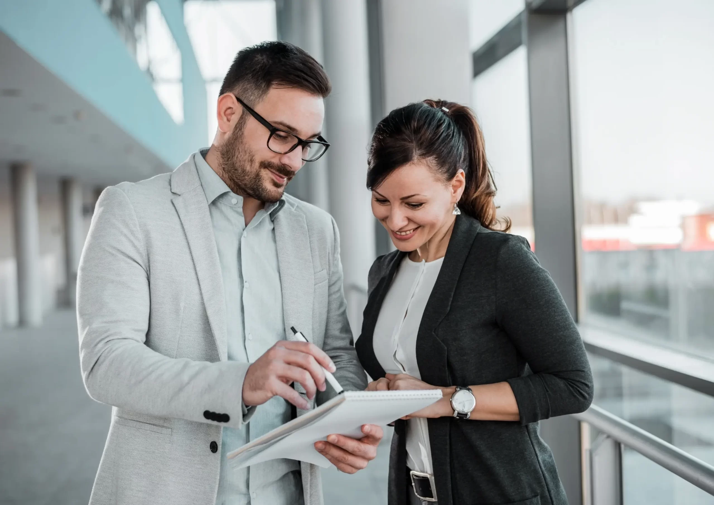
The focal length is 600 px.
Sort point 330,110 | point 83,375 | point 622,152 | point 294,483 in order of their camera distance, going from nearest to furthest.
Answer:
point 83,375
point 294,483
point 622,152
point 330,110

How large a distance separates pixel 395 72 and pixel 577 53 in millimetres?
1113

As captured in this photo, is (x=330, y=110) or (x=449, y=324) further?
(x=330, y=110)

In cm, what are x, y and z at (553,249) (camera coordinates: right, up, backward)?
(91, 1, -277)

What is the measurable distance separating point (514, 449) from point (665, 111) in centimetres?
146

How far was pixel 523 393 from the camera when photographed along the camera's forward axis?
1.37 meters

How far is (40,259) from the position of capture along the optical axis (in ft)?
52.4

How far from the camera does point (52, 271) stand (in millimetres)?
16859

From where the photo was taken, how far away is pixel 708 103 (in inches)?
77.4

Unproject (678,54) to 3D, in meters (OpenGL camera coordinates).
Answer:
(1.12, 0.69, -2.09)

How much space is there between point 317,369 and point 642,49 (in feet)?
6.41

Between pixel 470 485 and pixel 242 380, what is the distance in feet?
2.10

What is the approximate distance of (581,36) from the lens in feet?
8.80

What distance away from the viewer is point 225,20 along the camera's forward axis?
20828mm

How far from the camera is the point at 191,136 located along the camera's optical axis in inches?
791

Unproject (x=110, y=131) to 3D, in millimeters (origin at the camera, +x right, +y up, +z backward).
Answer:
(-3639, 1786, -8836)

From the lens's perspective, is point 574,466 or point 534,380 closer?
point 534,380

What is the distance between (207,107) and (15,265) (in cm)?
1299

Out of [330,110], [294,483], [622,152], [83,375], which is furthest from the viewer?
[330,110]

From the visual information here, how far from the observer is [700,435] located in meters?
2.20

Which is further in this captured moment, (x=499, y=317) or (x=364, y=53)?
(x=364, y=53)

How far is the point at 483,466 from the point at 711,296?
42.0 inches

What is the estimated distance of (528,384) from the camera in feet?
4.54
